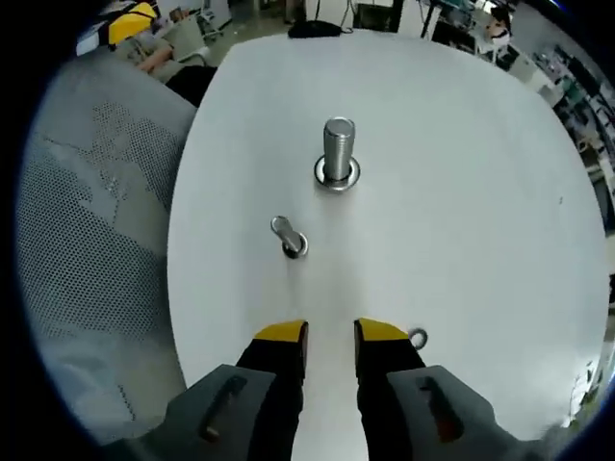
which one closer to camera, the point at (182,108) or the point at (340,281)? Answer in a sentence.
The point at (340,281) is closer.
Any idea how far the point at (340,281) is from the point at (245,206) (cm)? Tell me briefly.
Estimated: 10.1 cm.
What's the camera's distance to the point at (421,317) (cm)? Tell me briefly.
Around 13.3 cm.
What's the straight distance from the point at (234,291) over to the point at (343,355) (cm)? Answer in a sentence.
That's roughly 9.9 cm.
Which is nearer to the camera, would you say: the point at (343,355) or the point at (245,206)? Answer in a sentence.
That would be the point at (343,355).
i need the depth for the point at (234,291)
Measure in cm. Answer in a sentence.
That's 15.2 cm.
